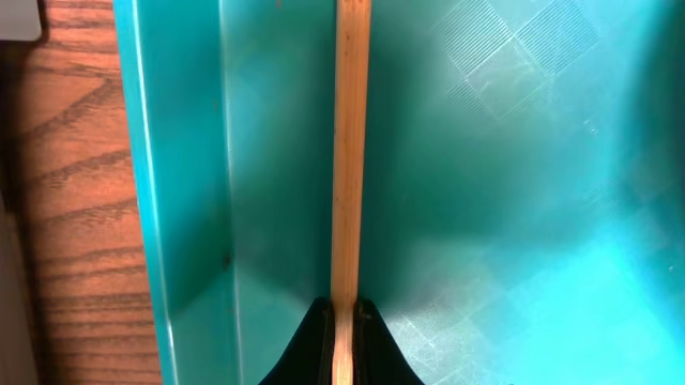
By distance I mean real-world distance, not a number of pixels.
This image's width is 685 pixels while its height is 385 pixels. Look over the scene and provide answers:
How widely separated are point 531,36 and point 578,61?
0.012m

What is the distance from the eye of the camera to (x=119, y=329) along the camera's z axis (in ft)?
0.372

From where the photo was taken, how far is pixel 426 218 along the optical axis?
88 mm

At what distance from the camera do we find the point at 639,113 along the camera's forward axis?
77 mm

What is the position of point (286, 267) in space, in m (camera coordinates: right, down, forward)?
(-0.016, 0.020, 0.095)

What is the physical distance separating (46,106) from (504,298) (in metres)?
0.135

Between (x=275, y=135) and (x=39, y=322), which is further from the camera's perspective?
(x=39, y=322)

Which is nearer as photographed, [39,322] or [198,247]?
[198,247]

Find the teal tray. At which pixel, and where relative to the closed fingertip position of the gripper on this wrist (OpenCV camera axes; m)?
[503,214], offset (0.041, -0.029, -0.008)

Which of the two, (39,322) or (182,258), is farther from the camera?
(39,322)

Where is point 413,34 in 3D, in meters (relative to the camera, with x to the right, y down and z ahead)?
(0.015, -0.035, 0.075)

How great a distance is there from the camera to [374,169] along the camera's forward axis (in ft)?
0.280

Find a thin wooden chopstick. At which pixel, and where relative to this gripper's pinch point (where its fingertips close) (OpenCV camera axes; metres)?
(348, 160), offset (0.002, -0.041, -0.013)

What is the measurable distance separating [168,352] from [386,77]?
8.7 centimetres

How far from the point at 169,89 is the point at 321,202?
42mm

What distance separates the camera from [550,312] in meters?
0.094

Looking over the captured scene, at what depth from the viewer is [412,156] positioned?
0.274 ft

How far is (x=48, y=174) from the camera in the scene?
99 mm

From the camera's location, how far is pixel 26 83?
92 mm
